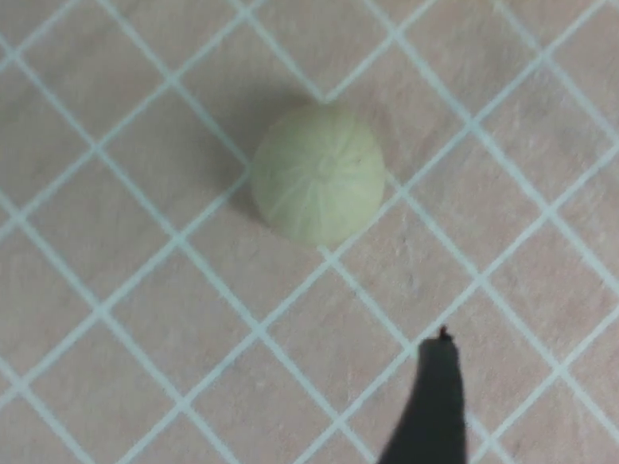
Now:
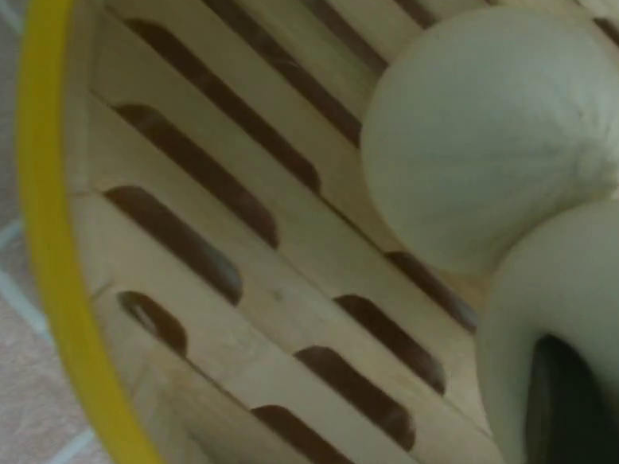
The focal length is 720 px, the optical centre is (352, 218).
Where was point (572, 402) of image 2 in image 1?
on the gripper
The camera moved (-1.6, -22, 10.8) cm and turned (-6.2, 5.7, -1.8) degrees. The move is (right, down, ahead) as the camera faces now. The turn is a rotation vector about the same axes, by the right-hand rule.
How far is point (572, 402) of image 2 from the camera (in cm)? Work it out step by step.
Match in image 1: it moves with the camera, so can't triangulate
Estimated depth ≈ 9.2 cm
